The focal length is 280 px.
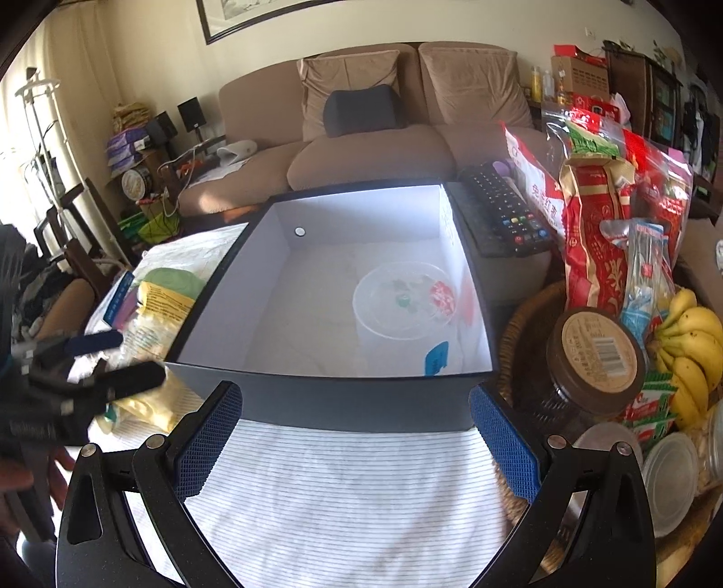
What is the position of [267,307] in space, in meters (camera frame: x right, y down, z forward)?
(-0.133, 0.011, 0.411)

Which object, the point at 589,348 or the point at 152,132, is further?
the point at 152,132

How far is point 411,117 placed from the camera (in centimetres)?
120.4

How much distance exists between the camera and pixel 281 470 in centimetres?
23.9

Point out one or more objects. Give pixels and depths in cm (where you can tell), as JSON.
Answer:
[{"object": "remote", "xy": [504, 217], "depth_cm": 26.4}, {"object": "brown-lidded jar", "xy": [592, 353], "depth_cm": 15.0}, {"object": "clear plastic tub", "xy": [404, 301]}, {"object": "wicker basket", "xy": [514, 334], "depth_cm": 22.2}, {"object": "black box", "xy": [343, 403], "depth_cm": 20.2}]

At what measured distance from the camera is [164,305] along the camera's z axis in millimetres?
337

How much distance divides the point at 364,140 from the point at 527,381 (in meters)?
1.107

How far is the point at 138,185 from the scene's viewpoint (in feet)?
4.356

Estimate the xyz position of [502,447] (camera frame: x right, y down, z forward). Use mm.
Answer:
(51, 50, 76)

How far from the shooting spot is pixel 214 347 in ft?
0.947

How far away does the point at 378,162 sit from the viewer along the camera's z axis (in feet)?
3.063

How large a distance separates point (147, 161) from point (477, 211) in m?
2.017

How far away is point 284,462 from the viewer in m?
0.246

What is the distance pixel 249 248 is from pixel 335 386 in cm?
26.8

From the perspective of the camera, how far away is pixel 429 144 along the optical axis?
3.063 ft

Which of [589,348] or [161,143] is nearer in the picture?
[589,348]

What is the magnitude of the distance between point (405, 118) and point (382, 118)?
13.2 cm

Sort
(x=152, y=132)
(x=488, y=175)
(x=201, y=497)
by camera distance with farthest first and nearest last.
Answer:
(x=152, y=132) → (x=488, y=175) → (x=201, y=497)
